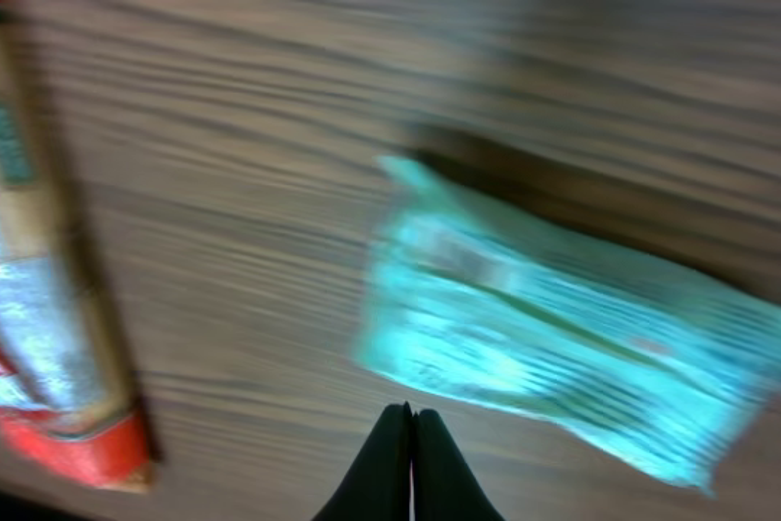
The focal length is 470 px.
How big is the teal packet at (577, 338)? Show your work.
Real span ≈ 14.7 cm
Edge pixels: (373, 259), (759, 409)
Span in pixels = √((759 - 373)² + (409 - 259)²) = 414 px
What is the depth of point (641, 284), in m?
0.142
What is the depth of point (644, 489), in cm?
20.0
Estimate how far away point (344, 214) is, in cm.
16.3
